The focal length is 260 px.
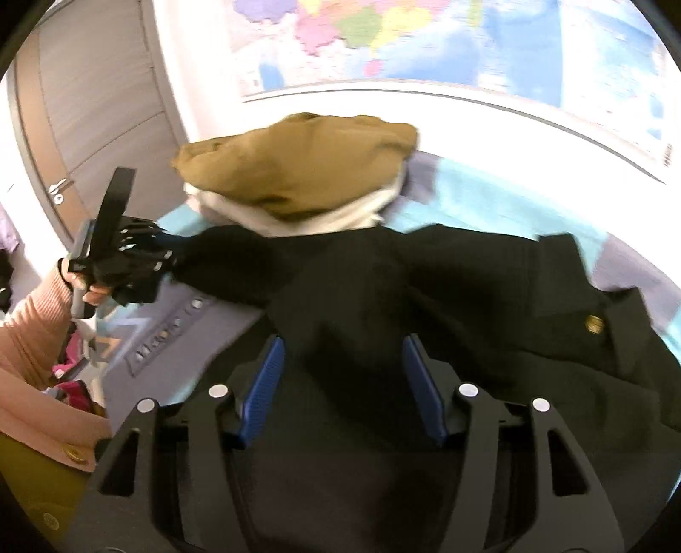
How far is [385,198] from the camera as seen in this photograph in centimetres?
29.8

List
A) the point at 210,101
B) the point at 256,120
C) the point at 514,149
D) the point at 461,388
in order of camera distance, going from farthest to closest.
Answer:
1. the point at 210,101
2. the point at 256,120
3. the point at 514,149
4. the point at 461,388

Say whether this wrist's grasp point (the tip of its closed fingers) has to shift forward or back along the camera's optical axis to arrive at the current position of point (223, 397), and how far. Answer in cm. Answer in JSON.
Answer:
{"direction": "back", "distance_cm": 6.0}

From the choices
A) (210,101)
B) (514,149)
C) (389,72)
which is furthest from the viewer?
(210,101)

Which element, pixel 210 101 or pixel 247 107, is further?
pixel 210 101

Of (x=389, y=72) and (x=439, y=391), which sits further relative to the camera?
(x=389, y=72)

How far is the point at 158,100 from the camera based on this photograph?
2.844ft

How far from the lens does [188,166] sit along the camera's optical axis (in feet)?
1.22

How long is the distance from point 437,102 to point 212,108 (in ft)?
2.98

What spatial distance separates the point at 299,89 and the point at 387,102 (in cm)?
23.6

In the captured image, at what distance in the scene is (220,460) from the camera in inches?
1.83

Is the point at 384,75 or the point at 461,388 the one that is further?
the point at 384,75

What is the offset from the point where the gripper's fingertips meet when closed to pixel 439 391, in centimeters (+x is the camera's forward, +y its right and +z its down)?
(-5.5, 3.1, 0.1)

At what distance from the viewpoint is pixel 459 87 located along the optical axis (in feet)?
0.81

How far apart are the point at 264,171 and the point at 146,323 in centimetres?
24.1

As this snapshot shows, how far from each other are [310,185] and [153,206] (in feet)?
4.58

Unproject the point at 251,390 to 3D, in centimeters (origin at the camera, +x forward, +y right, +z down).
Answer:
(7.5, -2.8, 3.6)

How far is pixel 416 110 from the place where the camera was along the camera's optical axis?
0.32 m

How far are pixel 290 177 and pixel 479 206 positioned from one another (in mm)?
235

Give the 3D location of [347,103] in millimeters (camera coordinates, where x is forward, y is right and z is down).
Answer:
(390, 14, -307)

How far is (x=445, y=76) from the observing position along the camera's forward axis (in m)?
0.25

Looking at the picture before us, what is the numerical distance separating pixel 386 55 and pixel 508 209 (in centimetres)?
28.8

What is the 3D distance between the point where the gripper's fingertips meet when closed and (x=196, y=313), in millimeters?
220

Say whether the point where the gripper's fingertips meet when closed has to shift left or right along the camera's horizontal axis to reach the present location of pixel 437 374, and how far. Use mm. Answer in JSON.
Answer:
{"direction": "right", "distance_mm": 33}

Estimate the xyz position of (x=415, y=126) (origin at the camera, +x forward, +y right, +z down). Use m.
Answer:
(0.333, 0.112, -0.225)

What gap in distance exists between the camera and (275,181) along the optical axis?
25.3cm

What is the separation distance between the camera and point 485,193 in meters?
0.29
